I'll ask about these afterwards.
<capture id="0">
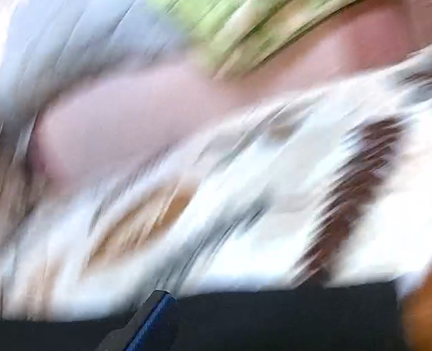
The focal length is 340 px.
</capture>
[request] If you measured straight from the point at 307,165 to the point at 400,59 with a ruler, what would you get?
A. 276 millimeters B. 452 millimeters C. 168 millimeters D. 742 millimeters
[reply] A
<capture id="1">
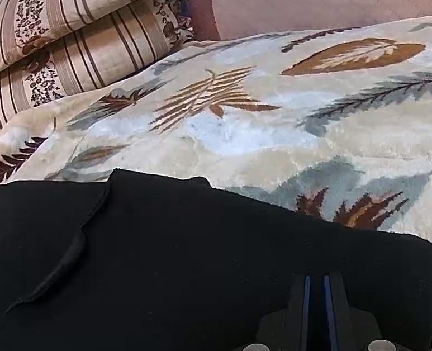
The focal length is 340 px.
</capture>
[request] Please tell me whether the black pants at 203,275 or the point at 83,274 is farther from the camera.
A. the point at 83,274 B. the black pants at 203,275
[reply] A
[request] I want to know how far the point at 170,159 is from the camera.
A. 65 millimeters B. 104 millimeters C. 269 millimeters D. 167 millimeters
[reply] C
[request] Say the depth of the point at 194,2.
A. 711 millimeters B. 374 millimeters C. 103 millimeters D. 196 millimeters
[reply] A
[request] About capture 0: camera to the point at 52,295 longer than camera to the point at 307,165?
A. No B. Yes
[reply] B
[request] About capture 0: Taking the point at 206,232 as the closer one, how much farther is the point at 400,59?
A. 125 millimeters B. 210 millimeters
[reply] A
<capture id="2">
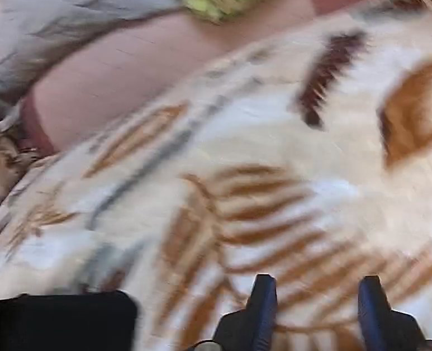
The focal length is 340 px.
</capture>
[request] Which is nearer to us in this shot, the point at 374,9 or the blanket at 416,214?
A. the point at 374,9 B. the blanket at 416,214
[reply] B
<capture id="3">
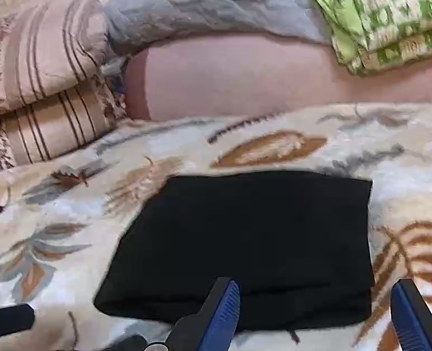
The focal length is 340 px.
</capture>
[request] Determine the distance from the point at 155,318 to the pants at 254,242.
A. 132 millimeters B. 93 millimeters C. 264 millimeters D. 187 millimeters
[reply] B
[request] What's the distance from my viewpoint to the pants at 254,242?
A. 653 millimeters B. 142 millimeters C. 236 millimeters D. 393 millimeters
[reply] C
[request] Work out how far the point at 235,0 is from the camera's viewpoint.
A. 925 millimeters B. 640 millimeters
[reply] B
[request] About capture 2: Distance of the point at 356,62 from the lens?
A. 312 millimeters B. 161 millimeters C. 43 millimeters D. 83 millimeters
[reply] A
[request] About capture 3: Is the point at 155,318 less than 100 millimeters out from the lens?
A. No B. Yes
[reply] A
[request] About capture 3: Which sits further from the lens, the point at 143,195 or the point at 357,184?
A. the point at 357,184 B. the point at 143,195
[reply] B
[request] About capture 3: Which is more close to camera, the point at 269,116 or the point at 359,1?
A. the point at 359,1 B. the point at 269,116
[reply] A
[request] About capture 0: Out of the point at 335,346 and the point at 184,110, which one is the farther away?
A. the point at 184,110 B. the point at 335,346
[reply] A
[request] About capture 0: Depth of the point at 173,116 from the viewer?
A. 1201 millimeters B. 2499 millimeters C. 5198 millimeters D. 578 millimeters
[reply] D
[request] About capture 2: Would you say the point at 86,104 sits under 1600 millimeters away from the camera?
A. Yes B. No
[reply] A
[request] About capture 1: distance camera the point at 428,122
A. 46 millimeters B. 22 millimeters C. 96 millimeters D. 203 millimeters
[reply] D
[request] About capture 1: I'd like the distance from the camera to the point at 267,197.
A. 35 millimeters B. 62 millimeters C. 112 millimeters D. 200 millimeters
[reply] D
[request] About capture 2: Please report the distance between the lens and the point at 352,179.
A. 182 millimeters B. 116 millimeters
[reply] A
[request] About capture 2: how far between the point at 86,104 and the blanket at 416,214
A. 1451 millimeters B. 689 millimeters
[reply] B
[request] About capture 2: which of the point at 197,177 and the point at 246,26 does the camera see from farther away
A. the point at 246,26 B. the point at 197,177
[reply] A
